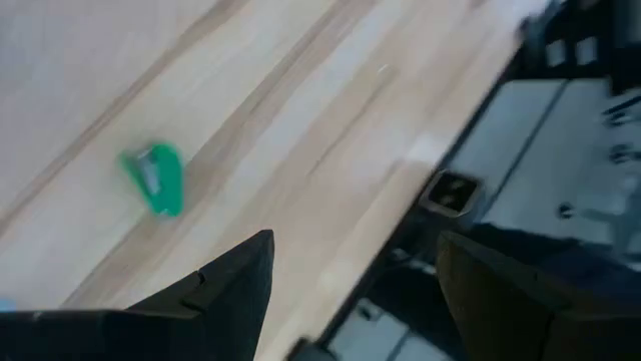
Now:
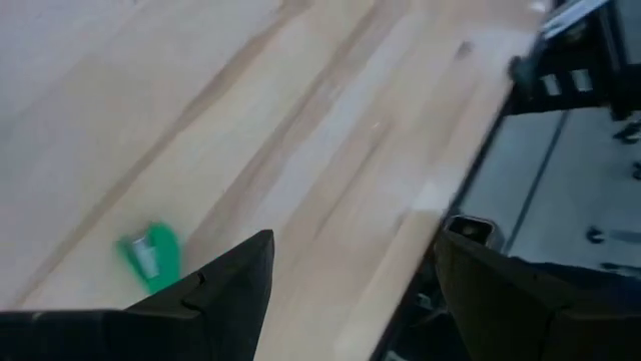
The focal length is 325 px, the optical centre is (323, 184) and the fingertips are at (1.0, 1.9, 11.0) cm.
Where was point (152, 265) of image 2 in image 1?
[155, 182]
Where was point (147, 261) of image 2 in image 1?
[150, 177]
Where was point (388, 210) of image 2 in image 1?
[382, 157]
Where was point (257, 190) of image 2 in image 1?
[259, 122]
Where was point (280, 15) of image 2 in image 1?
out of view
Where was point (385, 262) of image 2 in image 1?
[373, 207]
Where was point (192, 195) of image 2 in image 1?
[195, 118]
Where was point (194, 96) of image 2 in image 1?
[199, 17]
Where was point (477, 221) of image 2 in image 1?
[464, 178]
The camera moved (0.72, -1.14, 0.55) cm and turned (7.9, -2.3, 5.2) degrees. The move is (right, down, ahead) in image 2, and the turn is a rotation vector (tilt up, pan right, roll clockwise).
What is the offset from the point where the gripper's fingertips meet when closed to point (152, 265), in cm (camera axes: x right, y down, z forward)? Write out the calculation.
Match in image 1: (155, 182)
Lens distortion: small
Without the rotation = (155, 182) rotated by (-7.9, 2.3, -5.2) degrees = (172, 241)
Shift in y = 241 - 265 = -24 px
Pixels from centre = 241 - 184 = 57 px
Depth = (focal length * move down - pixels from centre * move ahead) / shift = (325 * (-1.14) - 57 * 0.55) / (-24) = (-370.5 - 31.35) / (-24) = -401.85 / (-24) = 16.7 cm
Right of the camera = (x - centre x) * depth / focal length = (152 - 323) * 16.7 / 325 = -8.8 cm
Down from the camera = (y - centre y) * depth / focal length = (265 - 184) * 16.7 / 325 = 4.2 cm
From the fingertips = (right, down, depth) - fingertips = (-8.8, 4.2, 16.7) - (1.0, 1.9, 11.0) = (-9.8, 2.3, 5.7) cm
Between the fingers? no
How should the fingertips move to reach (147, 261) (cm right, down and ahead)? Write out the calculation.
Match in image 1: (150, 177)
Lens distortion: small
Without the rotation = (150, 177) rotated by (-7.9, 2.3, -5.2) degrees = (167, 237)
Shift in y = 237 - 261 = -24 px
Pixels from centre = 237 - 184 = 53 px
Depth = (focal length * move down - pixels from centre * move ahead) / shift = (325 * (-1.14) - 53 * 0.55) / (-24) = (-370.5 - 29.15) / (-24) = -399.65 / (-24) = 16.7 cm
Right of the camera = (x - centre x) * depth / focal length = (147 - 323) * 16.7 / 325 = -9.0 cm
Down from the camera = (y - centre y) * depth / focal length = (261 - 184) * 16.7 / 325 = 4.0 cm
From the fingertips = (right, down, depth) - fingertips = (-9.0, 4.0, 16.7) - (1.0, 1.9, 11.0) = (-10.0, 2.1, 5.7) cm
Between the fingers? no
